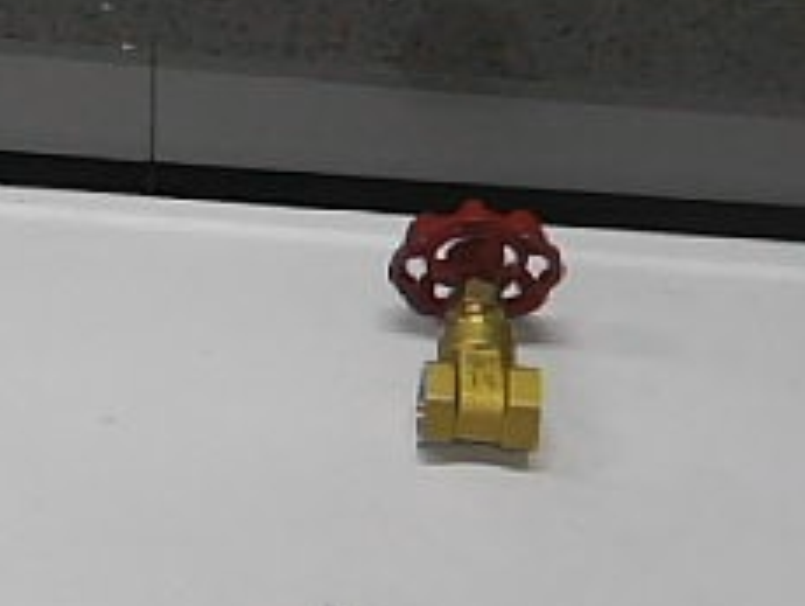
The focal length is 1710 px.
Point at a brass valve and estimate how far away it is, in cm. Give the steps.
Pixel: (481, 267)
Edge pixels: (461, 442), (481, 205)
Apparent span = √((481 - 461)² + (442 - 205)²) = 238 px
Real span ≈ 7.2 cm
Distance from the camera = focal length × real span / apparent span = 1710 × 7.2 / 238 = 51.7 cm
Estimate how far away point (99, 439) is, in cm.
49.2
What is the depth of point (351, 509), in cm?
47.6
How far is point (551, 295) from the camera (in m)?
0.556
